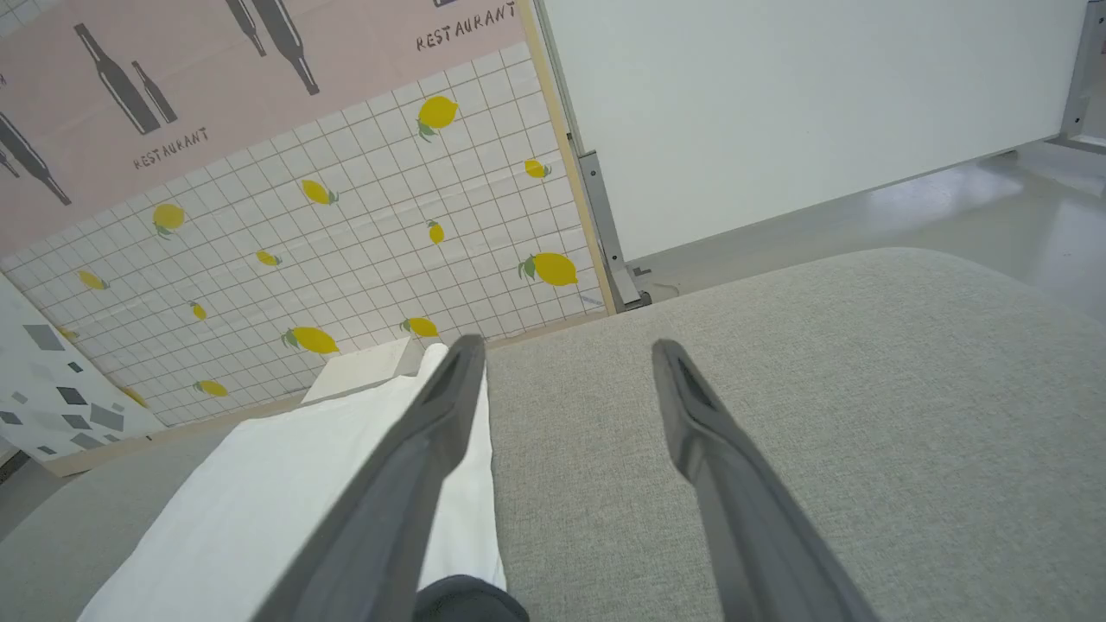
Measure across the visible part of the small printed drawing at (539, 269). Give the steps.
Actual size ≈ 12.3 cm
Edge pixels: (518, 269), (575, 269)
Size in pixels = 575 - 518 = 57 px
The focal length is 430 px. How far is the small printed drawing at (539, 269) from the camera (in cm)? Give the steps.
Distance from the camera = focal length · actual size / size in pixels = 430 · 12.3 / 57 = 92.8 cm
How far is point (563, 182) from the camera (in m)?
0.821
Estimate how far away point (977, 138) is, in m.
0.964
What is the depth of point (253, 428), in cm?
44.5
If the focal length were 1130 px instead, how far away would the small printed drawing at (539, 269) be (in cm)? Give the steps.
Distance from the camera = focal length · actual size / size in pixels = 1130 · 12.3 / 57 = 243.8 cm
